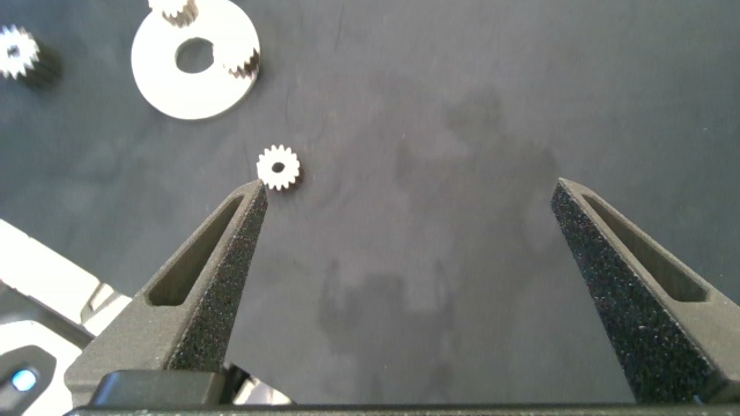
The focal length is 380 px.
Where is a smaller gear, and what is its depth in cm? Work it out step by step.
Position in the image: (279, 165)
Edge pixels: (263, 152), (294, 183)
Size in pixels = sqrt((294 - 263)**2 + (183 - 152)**2) = 44 px
Actual size ~ 4.4 cm
Depth = focal length * actual size / size in pixels = 380 * 4.4 / 44 = 38.0 cm
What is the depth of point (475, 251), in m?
0.381
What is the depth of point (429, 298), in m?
0.375
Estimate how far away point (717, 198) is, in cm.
38.4
